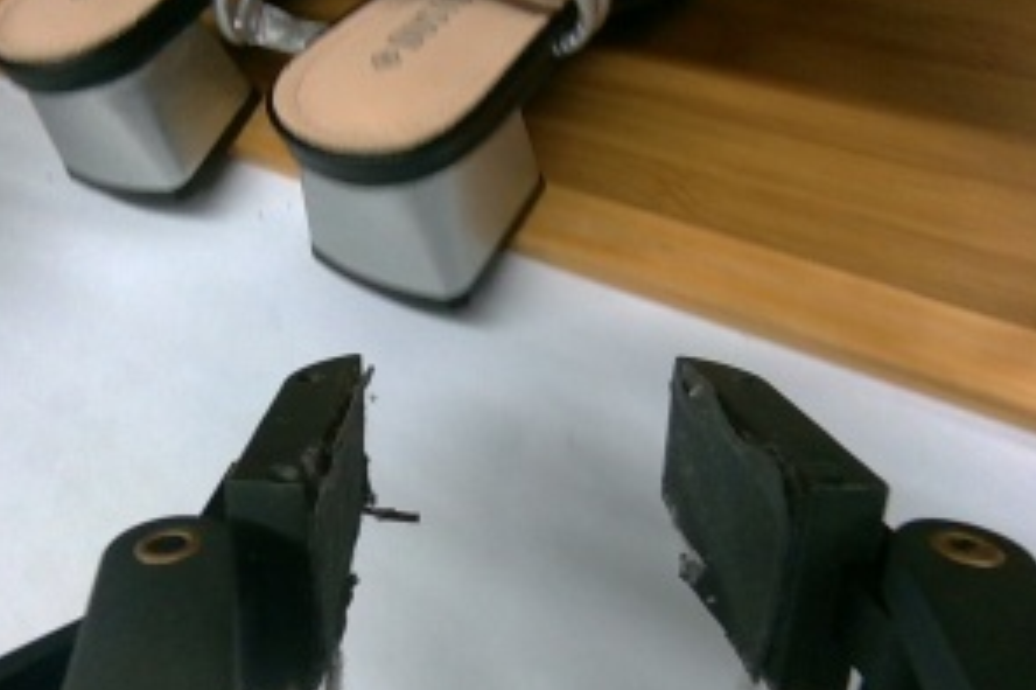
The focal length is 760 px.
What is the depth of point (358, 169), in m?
0.16
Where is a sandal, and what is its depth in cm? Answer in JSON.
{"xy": [397, 96], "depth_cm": 16.7}
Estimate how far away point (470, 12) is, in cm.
18.3
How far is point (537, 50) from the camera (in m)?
0.17
